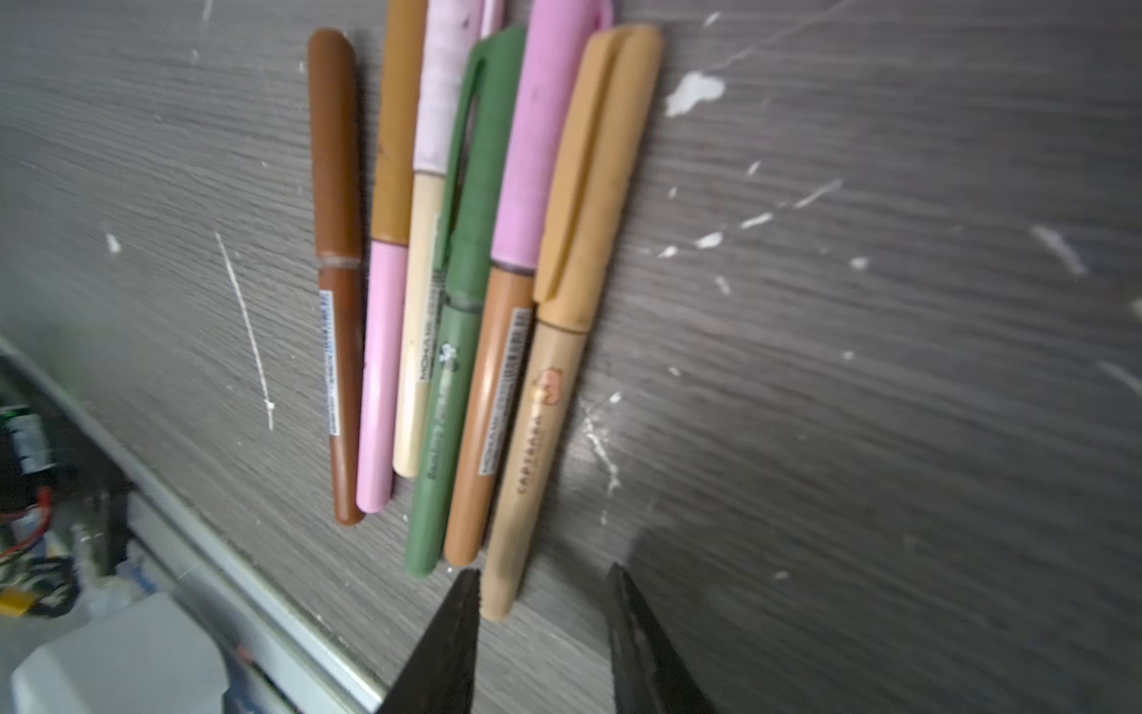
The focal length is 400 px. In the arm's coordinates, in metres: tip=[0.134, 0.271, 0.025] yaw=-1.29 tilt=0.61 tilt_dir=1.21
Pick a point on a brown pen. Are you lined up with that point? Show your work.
Brown pen: pixel (331, 50)
Going straight down, the gripper lands at: (570, 555)
Error right in the image: about -0.067 m
Error up in the image: about 0.129 m
Image right, in the arm's axes = (cos(yaw), sin(yaw)) = (cos(-1.29), sin(-1.29)) = (0.277, -0.961)
Image up, in the arm's axes = (-sin(yaw), cos(yaw)) = (0.961, 0.277)
Move = error right * image right + error up * image up = -0.067 * (0.277, -0.961) + 0.129 * (0.961, 0.277) = (0.105, 0.100) m
New position = tip + move = (0.134, 0.271) + (0.105, 0.100) = (0.239, 0.371) m
Length of the move = sqrt(0.105^2 + 0.100^2) = 0.145 m
Lined up (within 0.02 m)? 0.145 >= 0.02, so no
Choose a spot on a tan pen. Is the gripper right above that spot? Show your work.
Tan pen: pixel (612, 95)
Going straight down, the gripper lands at: (570, 555)
Error right in the image: about 0.015 m
Error up in the image: about 0.100 m
Image right, in the arm's axes = (cos(yaw), sin(yaw)) = (cos(-1.29), sin(-1.29)) = (0.277, -0.961)
Image up, in the arm's axes = (-sin(yaw), cos(yaw)) = (0.961, 0.277)
Move = error right * image right + error up * image up = 0.015 * (0.277, -0.961) + 0.100 * (0.961, 0.277) = (0.100, 0.013) m
New position = tip + move = (0.134, 0.271) + (0.100, 0.013) = (0.234, 0.284) m
Length of the move = sqrt(0.100^2 + 0.013^2) = 0.101 m
Lined up (within 0.02 m)? 0.101 >= 0.02, so no
